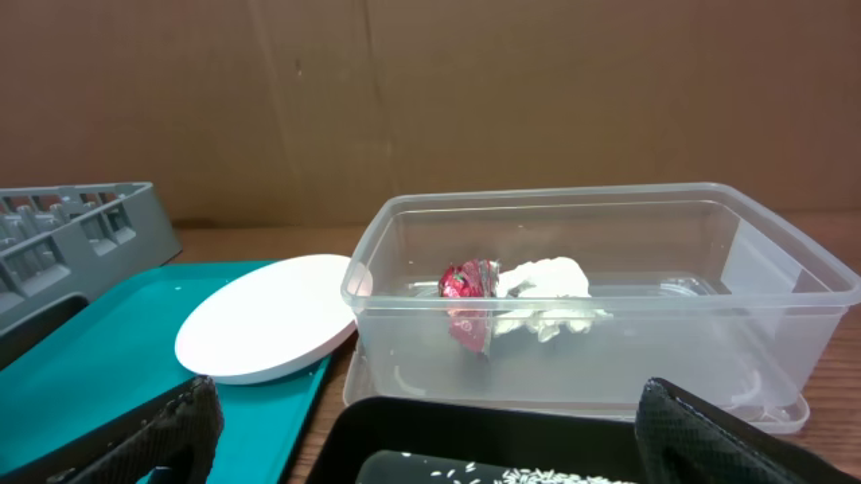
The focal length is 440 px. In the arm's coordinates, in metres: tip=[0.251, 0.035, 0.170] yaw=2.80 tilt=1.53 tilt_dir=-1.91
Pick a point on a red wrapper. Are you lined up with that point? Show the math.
Red wrapper: at (471, 280)
Going straight down, the gripper lands: below the image
Offset right in the image: about 0.026 m
Offset up in the image: about 0.277 m
Image right, in the arm's axes = (cos(yaw), sin(yaw)) = (cos(2.80), sin(2.80)) = (-0.942, 0.335)
Image up, in the arm's axes = (-sin(yaw), cos(yaw)) = (-0.335, -0.942)
Move = offset right * image right + offset up * image up = 0.026 * (-0.942, 0.335) + 0.277 * (-0.335, -0.942) = (-0.117, -0.252) m
Target = tip + move = (0.251, 0.035) + (-0.117, -0.252) = (0.134, -0.217) m
Length of the move = sqrt((-0.117)^2 + (-0.252)^2) = 0.278 m
Lined up (within 0.02 m)? 0.278 >= 0.02, so no
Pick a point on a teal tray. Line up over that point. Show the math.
Teal tray: at (102, 365)
Going straight down, the gripper lands: below the image
Offset right in the image: about -0.326 m
Offset up in the image: about 0.240 m
Image right, in the arm's axes = (cos(yaw), sin(yaw)) = (cos(2.80), sin(2.80)) = (-0.942, 0.335)
Image up, in the arm's axes = (-sin(yaw), cos(yaw)) = (-0.335, -0.942)
Move = offset right * image right + offset up * image up = -0.326 * (-0.942, 0.335) + 0.240 * (-0.335, -0.942) = (0.227, -0.335) m
Target = tip + move = (0.251, 0.035) + (0.227, -0.335) = (0.478, -0.300) m
Length of the move = sqrt(0.227^2 + (-0.335)^2) = 0.405 m
Lined up before the move (within 0.02 m)? 0.405 >= 0.02, so no
